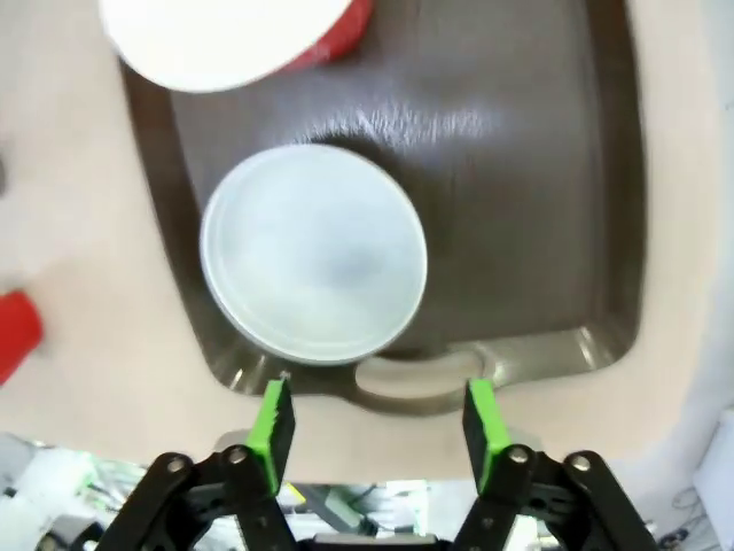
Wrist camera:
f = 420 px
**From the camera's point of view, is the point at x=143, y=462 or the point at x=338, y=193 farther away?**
the point at x=143, y=462

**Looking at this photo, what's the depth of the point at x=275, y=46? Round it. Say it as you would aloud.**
ten centimetres

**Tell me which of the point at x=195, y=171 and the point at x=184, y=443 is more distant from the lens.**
the point at x=184, y=443

